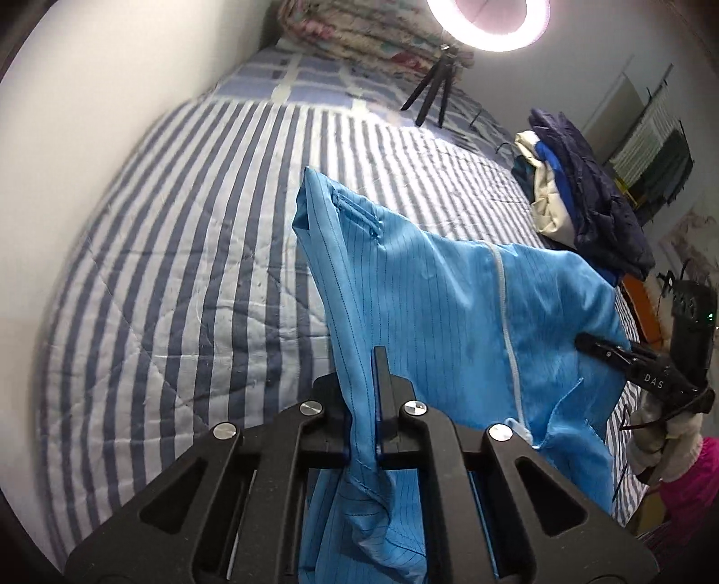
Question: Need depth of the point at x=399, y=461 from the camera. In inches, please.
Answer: 2.6 inches

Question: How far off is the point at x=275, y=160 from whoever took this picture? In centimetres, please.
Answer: 25.9 centimetres

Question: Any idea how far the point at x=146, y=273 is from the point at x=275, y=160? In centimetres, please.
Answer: 17.7 centimetres

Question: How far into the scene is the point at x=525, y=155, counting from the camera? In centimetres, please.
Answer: 41.6 centimetres

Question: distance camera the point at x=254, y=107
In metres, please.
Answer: 0.317 metres

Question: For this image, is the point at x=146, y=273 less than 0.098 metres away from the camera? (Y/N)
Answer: N

